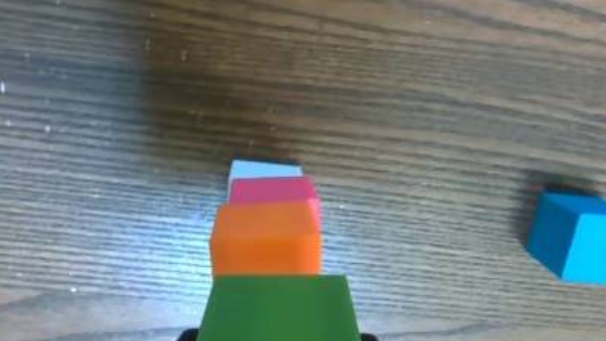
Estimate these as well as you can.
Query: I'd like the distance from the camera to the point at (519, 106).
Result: 196 millimetres.
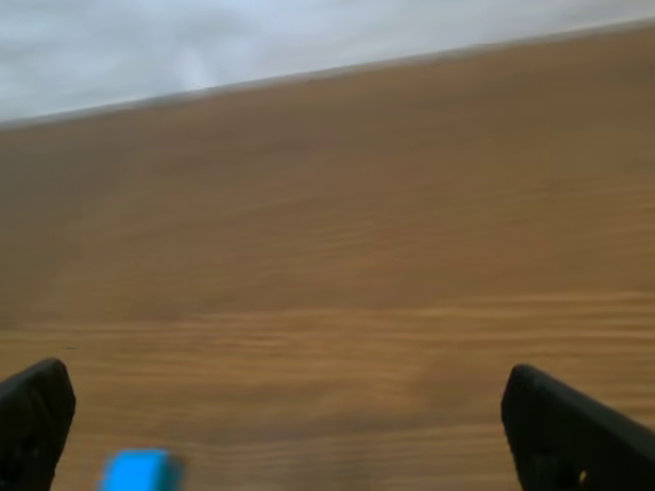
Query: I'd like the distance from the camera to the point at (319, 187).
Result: 409 millimetres.
